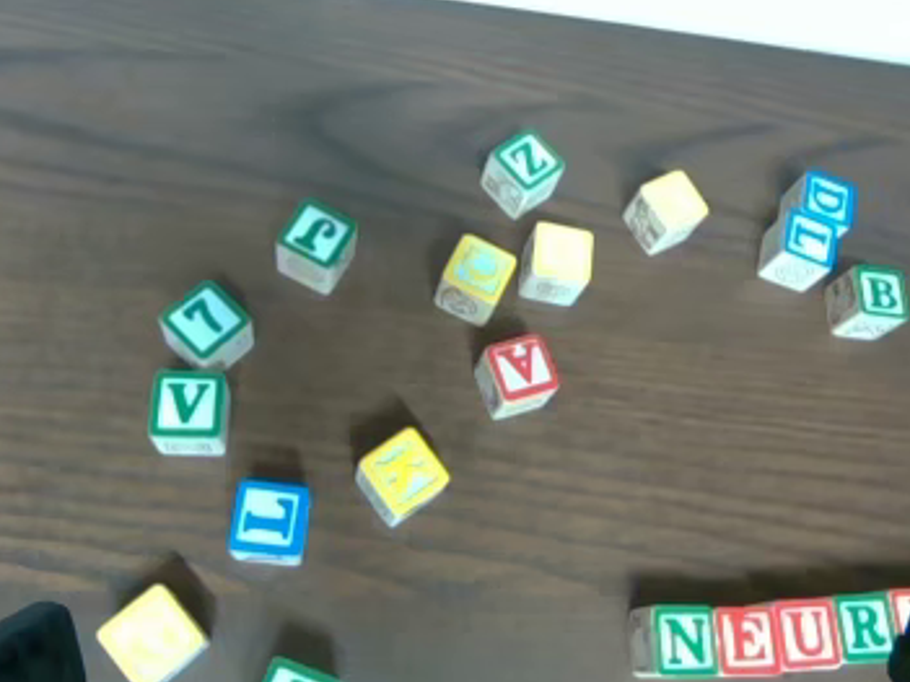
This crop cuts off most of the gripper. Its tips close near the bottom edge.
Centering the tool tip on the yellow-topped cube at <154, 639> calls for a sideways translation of thirteen centimetres to the left.
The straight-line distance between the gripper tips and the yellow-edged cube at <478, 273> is thirty-three centimetres.
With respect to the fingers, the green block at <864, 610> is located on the right.
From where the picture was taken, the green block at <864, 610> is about thirty-nine centimetres away.
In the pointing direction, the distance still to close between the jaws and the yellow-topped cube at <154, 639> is eighteen centimetres.
